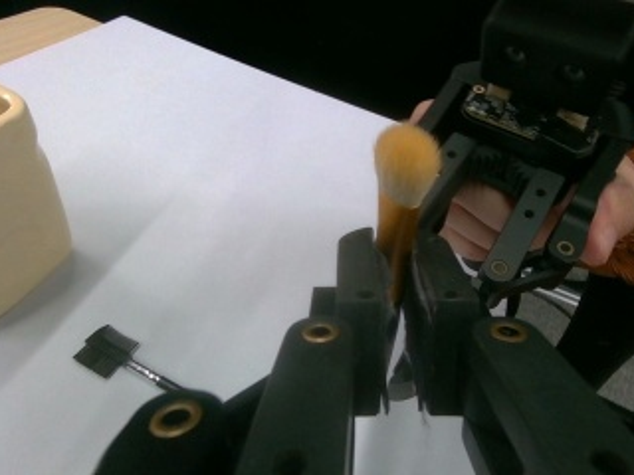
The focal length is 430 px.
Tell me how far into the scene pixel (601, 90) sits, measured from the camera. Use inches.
roughly 5.0 inches
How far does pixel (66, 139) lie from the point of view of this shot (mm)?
roughly 363 millimeters
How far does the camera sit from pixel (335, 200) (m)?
roughly 0.374 meters
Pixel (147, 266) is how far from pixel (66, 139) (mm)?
roughly 150 millimeters
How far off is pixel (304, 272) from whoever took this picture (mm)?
roughly 315 millimeters
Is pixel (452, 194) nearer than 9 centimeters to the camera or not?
no
